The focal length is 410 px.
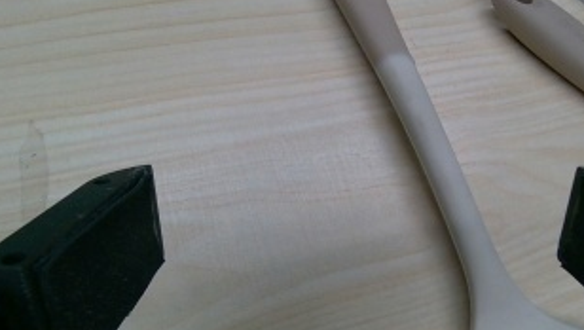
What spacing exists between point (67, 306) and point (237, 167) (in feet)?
0.35

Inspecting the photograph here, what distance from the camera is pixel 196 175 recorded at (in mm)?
167

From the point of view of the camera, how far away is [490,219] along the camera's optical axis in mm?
159

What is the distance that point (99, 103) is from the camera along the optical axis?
18.0 cm

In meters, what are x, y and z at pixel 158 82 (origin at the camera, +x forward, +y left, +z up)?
(0.184, 0.057, 0.035)

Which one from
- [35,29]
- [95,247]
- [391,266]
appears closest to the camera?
[95,247]

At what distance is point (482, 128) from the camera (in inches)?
6.89

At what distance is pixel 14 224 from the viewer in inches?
6.29

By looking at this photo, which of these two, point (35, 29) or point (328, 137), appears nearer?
point (328, 137)

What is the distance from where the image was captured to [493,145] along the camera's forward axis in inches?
6.76

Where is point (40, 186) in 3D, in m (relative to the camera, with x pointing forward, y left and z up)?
(0.165, 0.095, -0.009)

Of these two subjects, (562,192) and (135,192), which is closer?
(135,192)

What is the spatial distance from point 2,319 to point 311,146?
0.12m

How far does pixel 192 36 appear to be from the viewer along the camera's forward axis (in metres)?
0.19

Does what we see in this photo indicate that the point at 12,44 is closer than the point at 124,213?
No

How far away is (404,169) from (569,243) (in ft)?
0.28

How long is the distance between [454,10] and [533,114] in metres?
0.07

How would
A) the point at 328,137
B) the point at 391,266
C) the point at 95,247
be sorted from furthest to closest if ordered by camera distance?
the point at 328,137 > the point at 391,266 > the point at 95,247

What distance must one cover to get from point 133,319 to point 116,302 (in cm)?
7.8

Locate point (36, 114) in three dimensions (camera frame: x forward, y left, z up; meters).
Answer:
(0.178, 0.103, 0.020)

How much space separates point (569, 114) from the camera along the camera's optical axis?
178 millimetres

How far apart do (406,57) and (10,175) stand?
0.16 metres

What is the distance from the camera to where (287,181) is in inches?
6.54
